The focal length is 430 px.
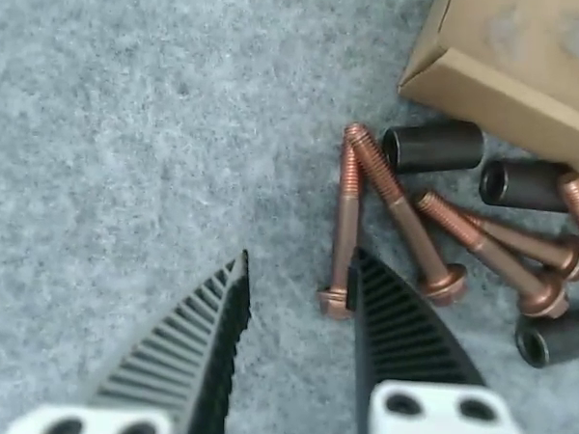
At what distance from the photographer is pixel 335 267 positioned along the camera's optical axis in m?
0.163

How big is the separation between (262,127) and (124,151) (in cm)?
5.4

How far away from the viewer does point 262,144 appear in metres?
0.172

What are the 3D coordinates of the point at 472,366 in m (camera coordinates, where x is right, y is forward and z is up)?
(0.036, 0.086, -0.030)

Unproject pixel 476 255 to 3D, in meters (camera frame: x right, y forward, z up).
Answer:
(0.071, 0.165, -0.015)

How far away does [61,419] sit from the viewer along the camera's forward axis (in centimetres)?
7.2

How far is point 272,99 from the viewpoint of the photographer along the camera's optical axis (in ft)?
0.563

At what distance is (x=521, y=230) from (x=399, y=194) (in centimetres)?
5.1

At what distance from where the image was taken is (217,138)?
171 mm

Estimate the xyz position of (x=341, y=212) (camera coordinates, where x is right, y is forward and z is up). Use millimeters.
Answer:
(20, 165, 2)

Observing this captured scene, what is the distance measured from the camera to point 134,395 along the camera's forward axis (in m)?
0.082

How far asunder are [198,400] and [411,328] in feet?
0.161

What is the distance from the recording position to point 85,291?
166mm

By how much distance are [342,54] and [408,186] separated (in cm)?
5.9

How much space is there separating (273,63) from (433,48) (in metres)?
0.062

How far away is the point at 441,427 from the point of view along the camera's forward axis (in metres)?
0.070

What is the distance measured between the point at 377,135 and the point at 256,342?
0.312 ft

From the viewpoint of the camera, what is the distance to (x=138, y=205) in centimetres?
16.9
